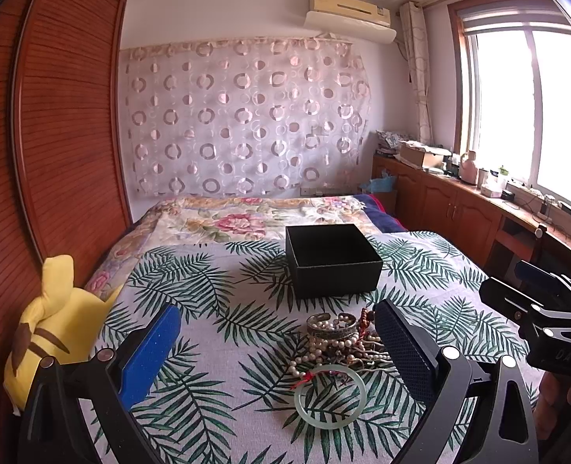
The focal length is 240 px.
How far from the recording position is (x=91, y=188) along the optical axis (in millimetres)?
808

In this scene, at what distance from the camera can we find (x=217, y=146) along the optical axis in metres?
1.963

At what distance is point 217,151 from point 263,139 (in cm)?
41.4

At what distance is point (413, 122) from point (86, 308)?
2615 mm

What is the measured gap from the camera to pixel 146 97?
5.343ft

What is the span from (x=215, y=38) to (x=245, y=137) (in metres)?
0.999

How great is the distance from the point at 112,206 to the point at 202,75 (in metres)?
1.381

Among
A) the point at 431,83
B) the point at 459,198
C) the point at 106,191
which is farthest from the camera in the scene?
the point at 431,83

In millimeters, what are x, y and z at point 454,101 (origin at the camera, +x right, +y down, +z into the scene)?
(1448, -1108, 1451)

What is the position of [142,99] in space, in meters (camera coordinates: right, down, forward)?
(-1.256, -1.180, 1.623)

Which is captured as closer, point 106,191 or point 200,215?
point 106,191

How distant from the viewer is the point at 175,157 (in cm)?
192.8

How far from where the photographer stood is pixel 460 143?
1527 millimetres

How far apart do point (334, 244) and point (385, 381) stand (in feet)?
0.856

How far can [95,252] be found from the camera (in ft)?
2.714

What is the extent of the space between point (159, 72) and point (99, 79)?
1.102 m

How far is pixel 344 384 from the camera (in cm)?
21.0

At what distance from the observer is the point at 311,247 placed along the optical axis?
1.395ft

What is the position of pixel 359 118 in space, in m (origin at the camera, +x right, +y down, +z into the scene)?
(0.710, -1.078, 2.036)

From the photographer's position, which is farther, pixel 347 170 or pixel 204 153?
pixel 347 170

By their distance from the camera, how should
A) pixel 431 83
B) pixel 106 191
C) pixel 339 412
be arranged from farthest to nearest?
pixel 431 83, pixel 106 191, pixel 339 412

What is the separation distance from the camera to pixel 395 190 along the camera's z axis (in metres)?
1.914

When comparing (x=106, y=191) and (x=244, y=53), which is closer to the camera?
(x=106, y=191)
